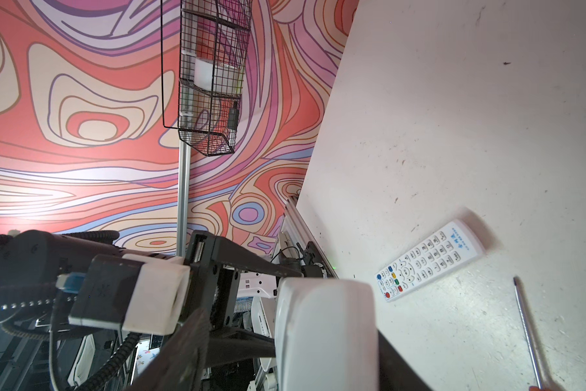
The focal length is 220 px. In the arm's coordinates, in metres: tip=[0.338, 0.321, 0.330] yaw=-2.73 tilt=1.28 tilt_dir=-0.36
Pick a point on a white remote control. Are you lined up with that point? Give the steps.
White remote control: at (450, 247)
Spot straight below the gripper: (570, 284)
Offset right in the picture ~ -0.086 m
Offset up in the picture ~ 0.035 m
Picture right, in the arm's axes = (cos(yaw), sin(yaw)) = (cos(-2.73), sin(-2.73)) = (-0.916, -0.400)
Picture up, in the arm's axes = (-sin(yaw), cos(yaw)) = (0.400, -0.916)
Move = offset right * picture right + offset up * picture up = -0.086 * (-0.916, -0.400) + 0.035 * (0.400, -0.916) = (0.093, 0.002) m
Goal = tip + move = (0.338, 0.321) + (0.093, 0.002) = (0.431, 0.323) m
Length of the move = sqrt(0.093**2 + 0.002**2) = 0.093 m
Lined up (within 0.02 m)? 0.093 >= 0.02, so no
